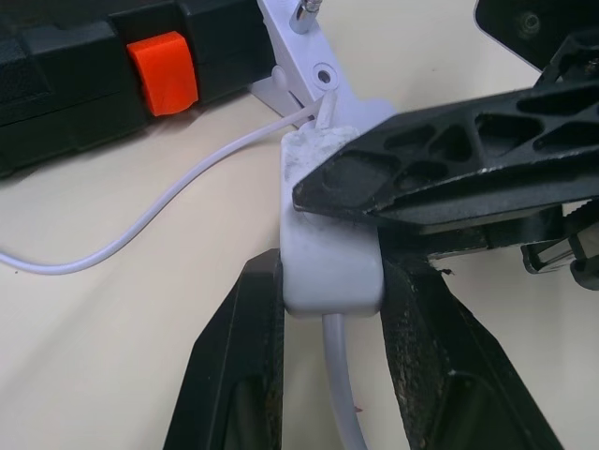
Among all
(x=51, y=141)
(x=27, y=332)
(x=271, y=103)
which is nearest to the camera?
(x=27, y=332)

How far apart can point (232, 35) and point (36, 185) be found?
0.412 ft

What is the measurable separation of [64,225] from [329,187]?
14.4 centimetres

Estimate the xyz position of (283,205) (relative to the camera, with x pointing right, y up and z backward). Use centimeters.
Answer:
(-0.4, 0.5, -9.2)

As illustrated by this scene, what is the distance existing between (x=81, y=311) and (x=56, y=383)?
0.091 feet

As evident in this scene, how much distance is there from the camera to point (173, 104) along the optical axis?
19.8 cm

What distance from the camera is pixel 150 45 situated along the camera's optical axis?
0.173m

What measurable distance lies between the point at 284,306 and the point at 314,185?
0.029m

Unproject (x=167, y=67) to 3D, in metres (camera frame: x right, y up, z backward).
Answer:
(-0.066, 0.079, -0.182)

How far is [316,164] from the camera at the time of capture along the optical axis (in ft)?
0.317

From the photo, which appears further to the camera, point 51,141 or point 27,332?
point 51,141

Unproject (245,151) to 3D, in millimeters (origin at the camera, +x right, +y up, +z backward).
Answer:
(-30, 41, -204)

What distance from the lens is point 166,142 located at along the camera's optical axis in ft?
0.669

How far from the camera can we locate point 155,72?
0.591 feet

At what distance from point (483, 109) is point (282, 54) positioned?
0.160 m

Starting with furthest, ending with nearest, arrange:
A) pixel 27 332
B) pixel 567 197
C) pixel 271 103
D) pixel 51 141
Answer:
pixel 271 103, pixel 51 141, pixel 27 332, pixel 567 197

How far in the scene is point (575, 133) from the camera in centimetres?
6.2

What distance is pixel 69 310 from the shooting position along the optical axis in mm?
148

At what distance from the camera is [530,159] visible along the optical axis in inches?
2.42

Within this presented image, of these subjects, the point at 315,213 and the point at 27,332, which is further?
the point at 27,332

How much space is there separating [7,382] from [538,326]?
207 mm

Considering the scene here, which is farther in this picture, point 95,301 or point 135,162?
point 135,162

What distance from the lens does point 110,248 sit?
0.532ft
